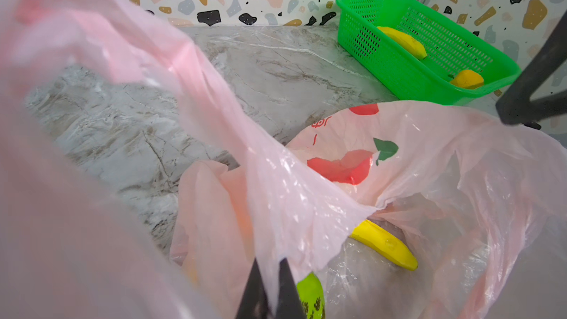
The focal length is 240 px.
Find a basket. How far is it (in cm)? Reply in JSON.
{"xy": [418, 80], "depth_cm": 44.7}
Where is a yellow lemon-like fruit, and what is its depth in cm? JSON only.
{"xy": [467, 80], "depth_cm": 50.6}
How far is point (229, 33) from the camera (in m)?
0.55
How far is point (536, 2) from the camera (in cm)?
54.2
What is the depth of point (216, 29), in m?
0.55
